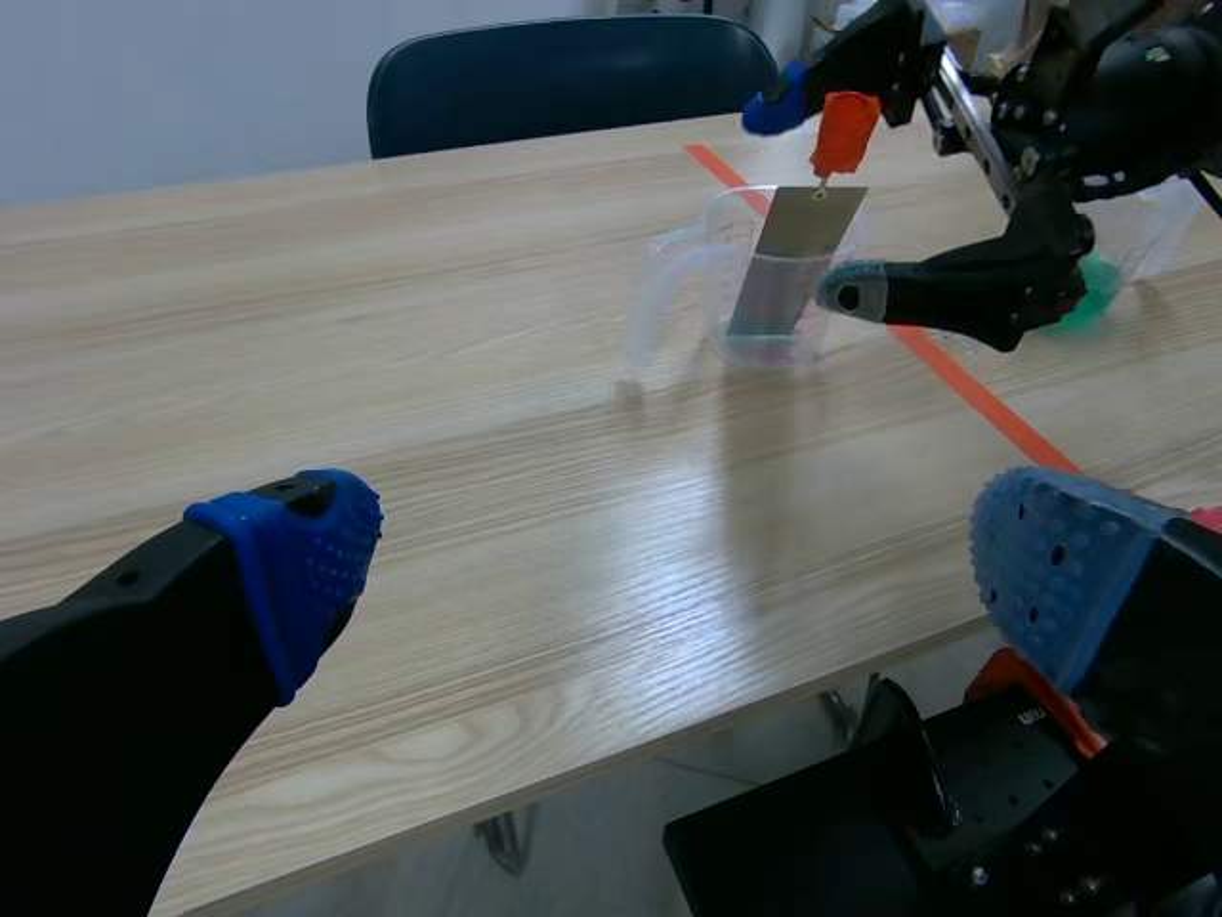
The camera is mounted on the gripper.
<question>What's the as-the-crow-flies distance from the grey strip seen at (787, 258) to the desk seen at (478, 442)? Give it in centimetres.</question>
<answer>19.4</answer>
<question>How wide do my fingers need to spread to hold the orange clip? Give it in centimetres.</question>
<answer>2.2</answer>
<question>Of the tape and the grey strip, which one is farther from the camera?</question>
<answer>tape</answer>
